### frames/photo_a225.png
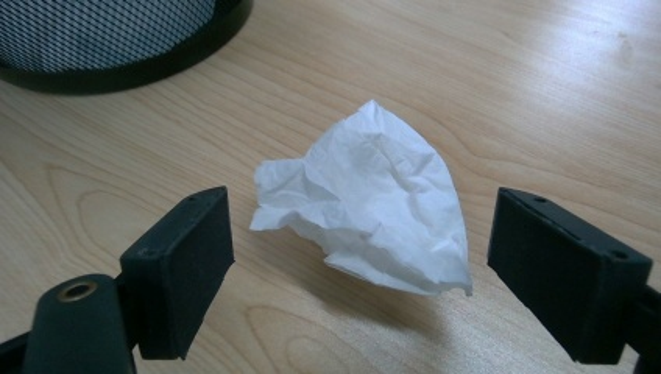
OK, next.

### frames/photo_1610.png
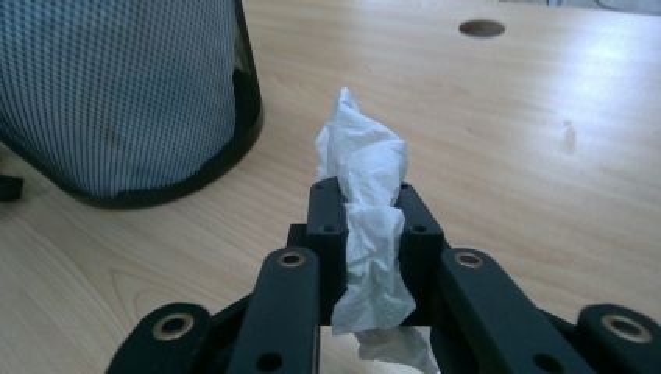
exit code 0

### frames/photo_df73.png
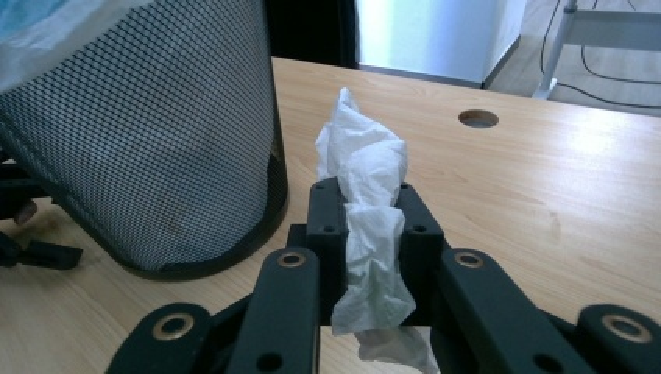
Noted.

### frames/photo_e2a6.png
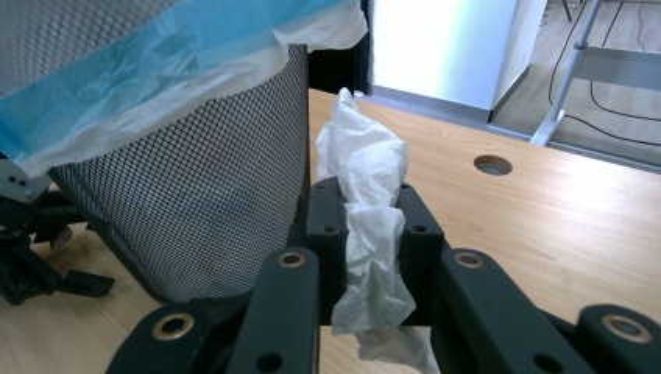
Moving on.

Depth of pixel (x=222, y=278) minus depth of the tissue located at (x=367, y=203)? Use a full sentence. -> The distance from the camera to pixel (x=222, y=278) minus the distance to the tissue located at (x=367, y=203) comes out to 195 millimeters.
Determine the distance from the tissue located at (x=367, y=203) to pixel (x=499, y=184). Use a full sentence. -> The straight-line distance between the tissue located at (x=367, y=203) and pixel (x=499, y=184) is 395 millimeters.
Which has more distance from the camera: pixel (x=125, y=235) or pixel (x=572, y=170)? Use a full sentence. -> Comparing pixel (x=572, y=170) with pixel (x=125, y=235), the object at greater depth is pixel (x=572, y=170).
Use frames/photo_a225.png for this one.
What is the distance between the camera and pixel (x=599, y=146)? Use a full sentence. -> The picture puts pixel (x=599, y=146) at a depth of 169 millimeters.
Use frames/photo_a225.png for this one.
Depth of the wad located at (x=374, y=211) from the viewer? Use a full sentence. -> Looking through the camera, the wad located at (x=374, y=211) is about 117 millimeters away.
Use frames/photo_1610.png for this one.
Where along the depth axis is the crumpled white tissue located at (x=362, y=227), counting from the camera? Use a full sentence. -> From where the picture was taken, the crumpled white tissue located at (x=362, y=227) is about 84 millimeters away.
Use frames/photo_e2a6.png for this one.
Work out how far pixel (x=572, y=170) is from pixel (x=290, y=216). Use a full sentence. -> Pixel (x=290, y=216) lies at a distance from pixel (x=572, y=170) of about 383 millimeters.
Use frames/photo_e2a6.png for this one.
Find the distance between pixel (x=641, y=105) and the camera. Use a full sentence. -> The camera sees pixel (x=641, y=105) at a depth of 1785 millimeters.
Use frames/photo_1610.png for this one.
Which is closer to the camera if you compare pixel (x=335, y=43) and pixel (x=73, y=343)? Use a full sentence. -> From the camera's viewpoint, the closer of pixel (x=335, y=43) and pixel (x=73, y=343) is pixel (x=73, y=343).
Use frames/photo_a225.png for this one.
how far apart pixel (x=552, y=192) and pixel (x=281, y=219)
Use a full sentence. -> As the crow flies, pixel (x=552, y=192) to pixel (x=281, y=219) is 125 millimeters.
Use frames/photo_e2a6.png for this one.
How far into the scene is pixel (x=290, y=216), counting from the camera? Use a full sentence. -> The estimated depth of pixel (x=290, y=216) from the camera is 298 millimeters.
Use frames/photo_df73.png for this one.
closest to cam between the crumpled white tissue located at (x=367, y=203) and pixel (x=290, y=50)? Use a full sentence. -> In the depth comparison of the crumpled white tissue located at (x=367, y=203) and pixel (x=290, y=50), the closer one is the crumpled white tissue located at (x=367, y=203).
